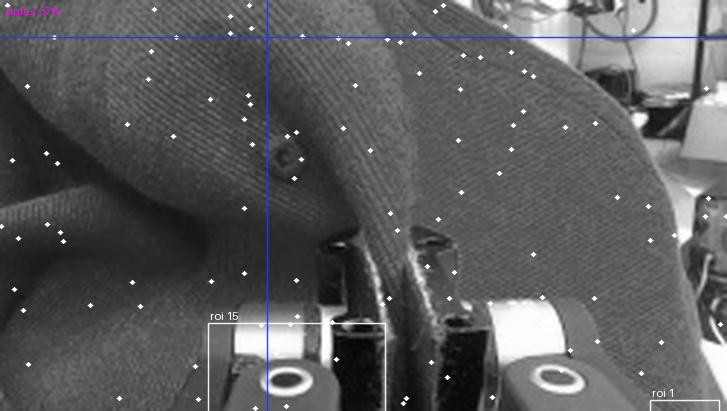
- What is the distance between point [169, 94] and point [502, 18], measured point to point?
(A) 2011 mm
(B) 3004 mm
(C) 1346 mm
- B
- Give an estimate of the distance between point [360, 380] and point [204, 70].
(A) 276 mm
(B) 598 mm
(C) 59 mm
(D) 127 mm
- C
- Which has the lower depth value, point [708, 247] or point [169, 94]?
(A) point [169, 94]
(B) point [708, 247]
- A
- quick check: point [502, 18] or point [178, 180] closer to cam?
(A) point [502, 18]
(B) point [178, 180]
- B
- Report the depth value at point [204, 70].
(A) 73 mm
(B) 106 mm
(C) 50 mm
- B
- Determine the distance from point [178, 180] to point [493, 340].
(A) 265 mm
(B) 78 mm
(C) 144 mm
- B
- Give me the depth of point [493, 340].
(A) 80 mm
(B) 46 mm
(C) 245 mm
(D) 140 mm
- A
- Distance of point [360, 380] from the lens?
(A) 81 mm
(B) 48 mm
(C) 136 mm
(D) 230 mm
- A
